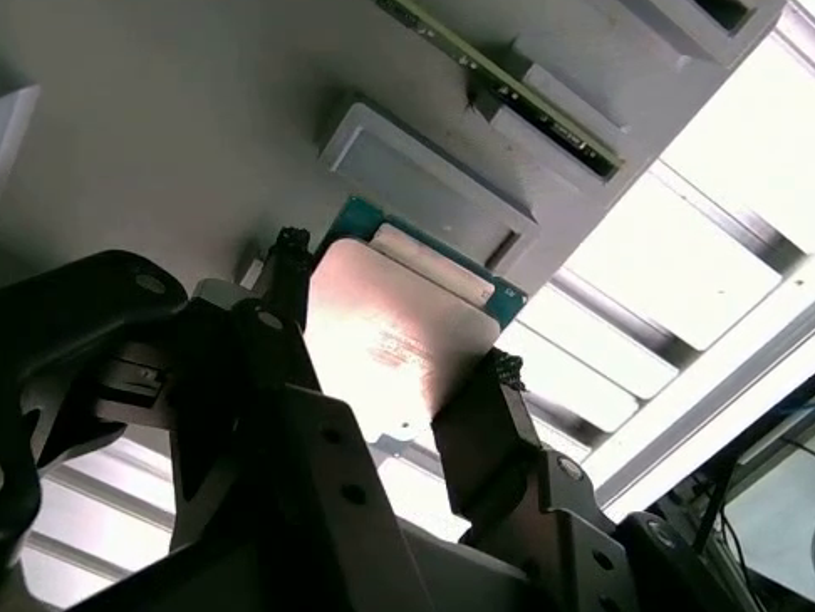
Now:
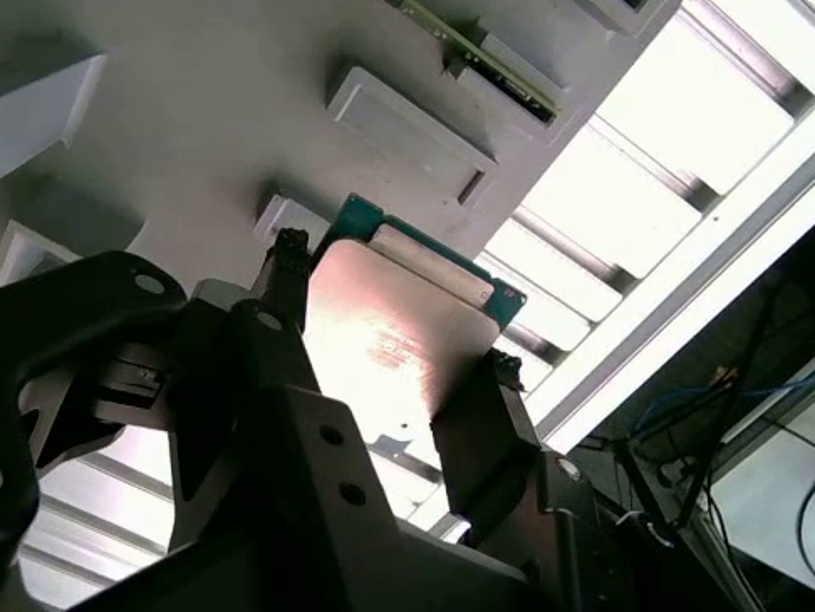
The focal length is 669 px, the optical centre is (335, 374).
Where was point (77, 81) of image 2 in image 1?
[5, 117]
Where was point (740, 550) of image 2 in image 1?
[754, 571]
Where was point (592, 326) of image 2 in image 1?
[641, 403]
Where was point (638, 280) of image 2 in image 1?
[698, 353]
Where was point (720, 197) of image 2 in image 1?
[806, 256]
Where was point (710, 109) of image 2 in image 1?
[801, 152]
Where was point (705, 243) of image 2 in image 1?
[783, 311]
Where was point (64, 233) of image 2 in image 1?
out of view
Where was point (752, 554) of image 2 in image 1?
[766, 574]
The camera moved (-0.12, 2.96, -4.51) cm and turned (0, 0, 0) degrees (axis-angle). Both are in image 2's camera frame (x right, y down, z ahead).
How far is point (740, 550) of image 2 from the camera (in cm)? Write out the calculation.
Same point in image 1: (754, 571)
Lens distortion: small
Without the rotation = (754, 571) rotated by (0, 0, 0) degrees = (754, 571)
Disparity in y = 571 - 550 = 21 px
Pixels from centre = 571 - 374 = 197 px
Depth = (focal length * move down - pixels from centre * move ahead) / disparity = (669 * 2.96 - 197 * (-4.51)) / 21 = (1980.24 - (-888.47)) / 21 = 2868.71 / 21 = 136.6 cm
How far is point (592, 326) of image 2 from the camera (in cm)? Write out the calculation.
Same point in image 1: (641, 403)
Lens distortion: small
Without the rotation = (641, 403) rotated by (0, 0, 0) degrees = (641, 403)
Disparity in y = 403 - 326 = 77 px
Pixels from centre = 403 - 374 = 29 px
Depth = (focal length * move down - pixels from centre * move ahead) / disparity = (669 * 2.96 - 29 * (-4.51)) / 77 = (1980.24 - (-130.79)) / 77 = 2111.03 / 77 = 27.4 cm
